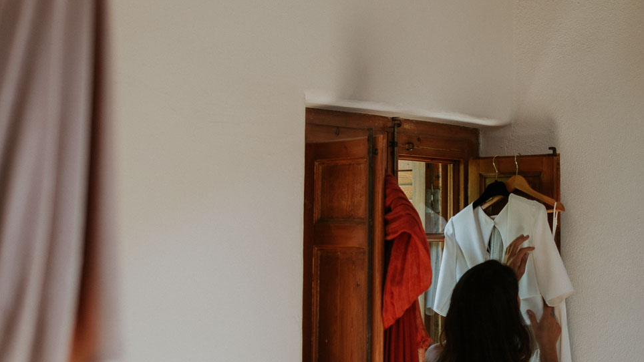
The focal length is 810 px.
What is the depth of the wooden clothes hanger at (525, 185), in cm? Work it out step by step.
Opposite edges: (513, 158), (565, 209)
Physical size ≈ 26.2 cm
Size in pixels = sqrt((565 - 513)^2 + (209 - 158)^2) = 73 px
Distance = focal length * physical size / size in pixels = 810 * 26.2 / 73 = 290.7 cm
